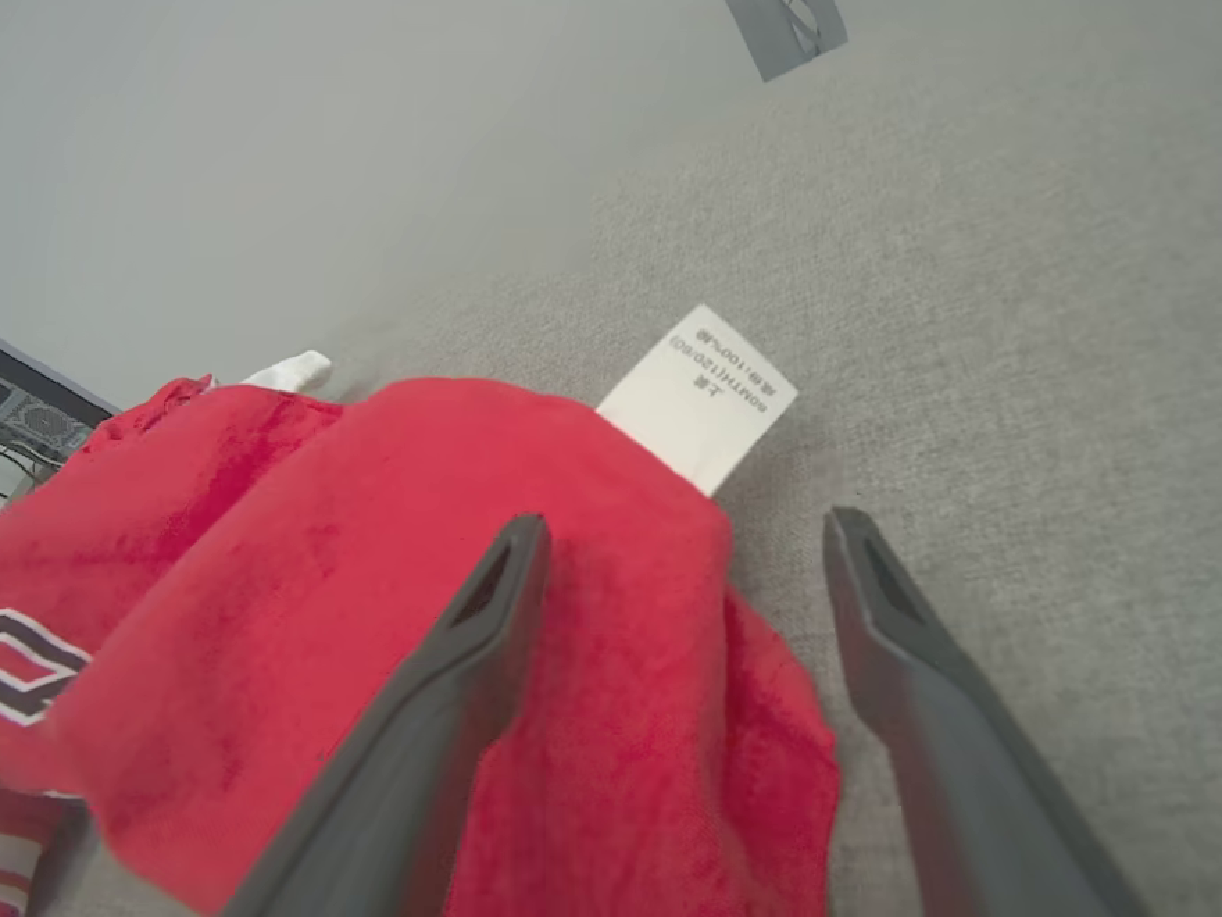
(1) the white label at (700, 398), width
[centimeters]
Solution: 2.5cm
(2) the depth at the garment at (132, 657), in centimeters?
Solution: 13.2cm
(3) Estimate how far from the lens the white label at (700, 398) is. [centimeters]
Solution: 12.1cm
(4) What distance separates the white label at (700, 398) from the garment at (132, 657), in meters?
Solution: 0.122m
